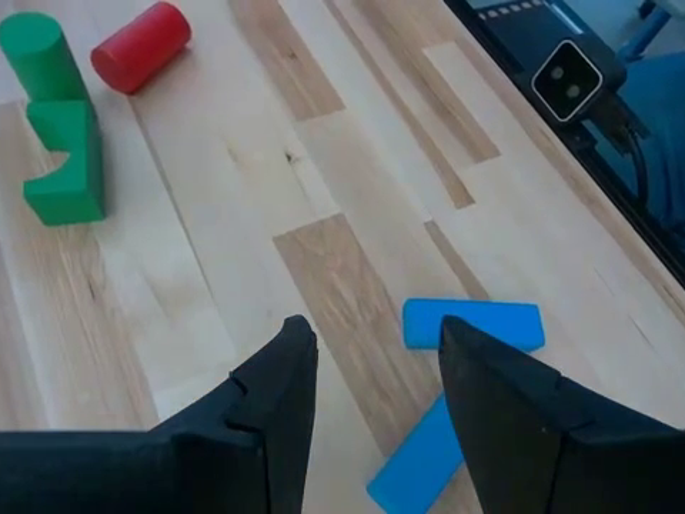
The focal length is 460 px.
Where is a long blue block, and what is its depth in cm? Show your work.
Position in the image: (407, 486)
Edges: (402, 444), (448, 481)
Size in the image = √((448 - 402)² + (481 - 444)²) = 59 px
Actual size ≈ 2.5 cm
Depth = focal length · actual size / size in the image = 460 · 2.5 / 59 = 19.5 cm
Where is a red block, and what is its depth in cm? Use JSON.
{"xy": [137, 50], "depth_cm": 28.0}
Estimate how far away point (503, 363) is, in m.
0.079
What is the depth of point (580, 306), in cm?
27.9
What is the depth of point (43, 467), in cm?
3.6
